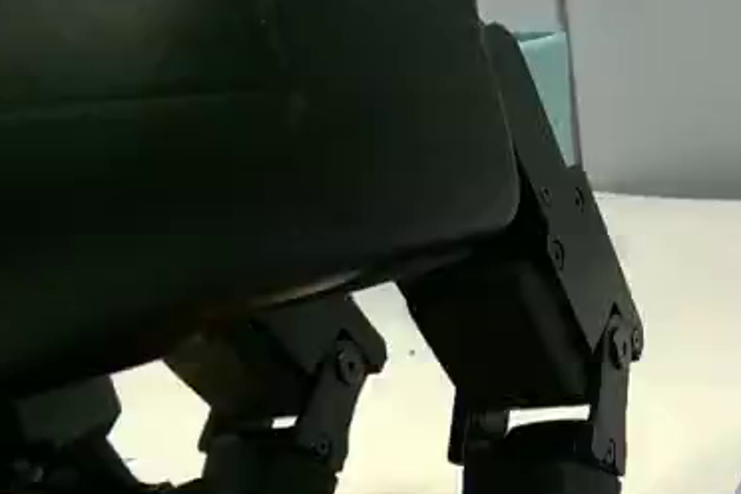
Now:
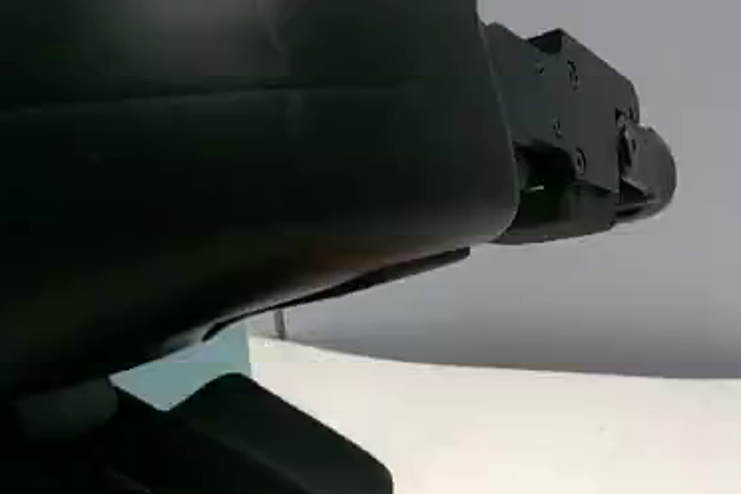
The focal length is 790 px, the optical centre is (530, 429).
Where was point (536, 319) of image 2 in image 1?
out of view
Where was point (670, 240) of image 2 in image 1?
out of view
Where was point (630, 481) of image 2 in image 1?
out of view
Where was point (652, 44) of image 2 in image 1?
out of view
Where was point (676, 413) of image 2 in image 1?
out of view
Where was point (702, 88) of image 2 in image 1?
out of view
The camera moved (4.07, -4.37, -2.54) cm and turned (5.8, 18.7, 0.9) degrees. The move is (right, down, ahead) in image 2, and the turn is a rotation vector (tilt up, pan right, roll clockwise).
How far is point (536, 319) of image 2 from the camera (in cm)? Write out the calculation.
Match in image 1: out of view, so can't triangulate
Depth by eye: about 45.2 cm
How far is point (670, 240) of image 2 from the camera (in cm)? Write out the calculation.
Match in image 1: out of view, so can't triangulate
Depth by eye: about 41.9 cm
